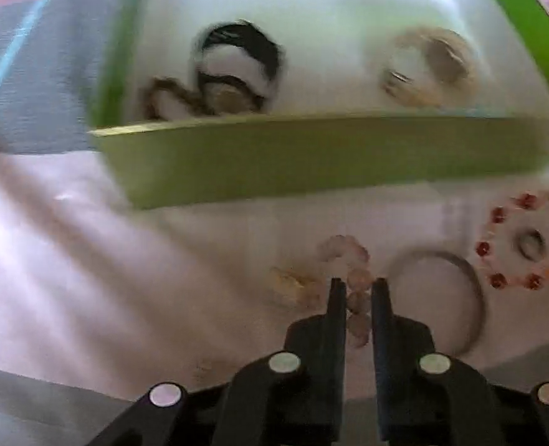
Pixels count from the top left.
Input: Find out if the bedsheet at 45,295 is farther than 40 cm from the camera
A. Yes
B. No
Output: B. No
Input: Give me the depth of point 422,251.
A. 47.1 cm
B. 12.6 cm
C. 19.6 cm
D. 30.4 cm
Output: C. 19.6 cm
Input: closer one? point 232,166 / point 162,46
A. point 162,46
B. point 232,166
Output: B. point 232,166
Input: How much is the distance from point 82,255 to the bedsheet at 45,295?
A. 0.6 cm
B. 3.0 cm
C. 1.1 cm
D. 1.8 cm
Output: B. 3.0 cm
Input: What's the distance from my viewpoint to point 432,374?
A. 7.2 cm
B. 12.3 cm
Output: A. 7.2 cm
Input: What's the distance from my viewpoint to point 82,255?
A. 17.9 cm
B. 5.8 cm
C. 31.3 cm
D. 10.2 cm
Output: A. 17.9 cm
